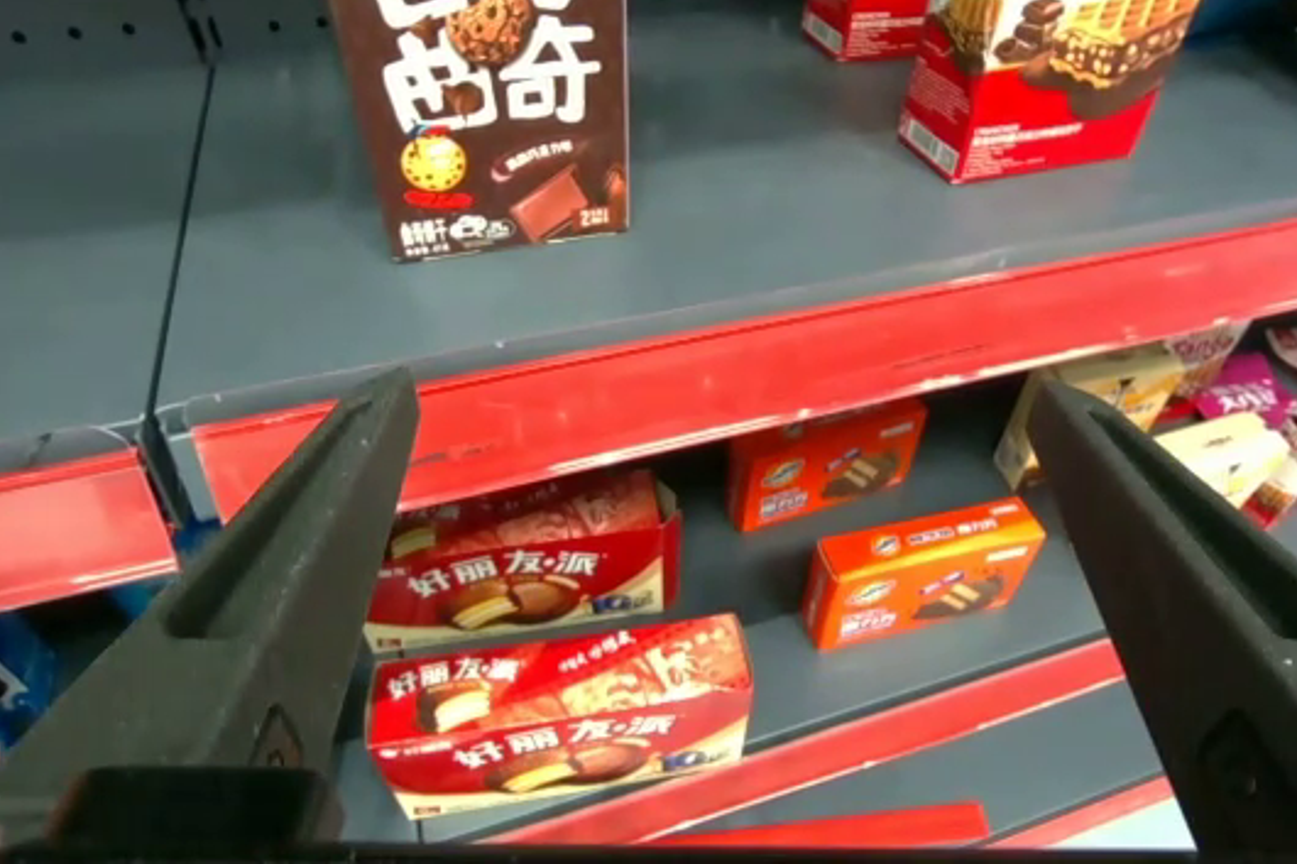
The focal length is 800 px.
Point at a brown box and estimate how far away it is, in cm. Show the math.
Pixel: (483, 59)
Opposite edges: (360, 122), (624, 118)
Size in pixels = √((624 - 360)² + (122 - 118)²) = 264 px
True size ≈ 8.9 cm
Distance = focal length · true size / size in pixels = 800 · 8.9 / 264 = 27.0 cm
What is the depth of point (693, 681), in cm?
51.0
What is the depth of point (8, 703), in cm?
54.0
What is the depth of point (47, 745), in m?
0.064
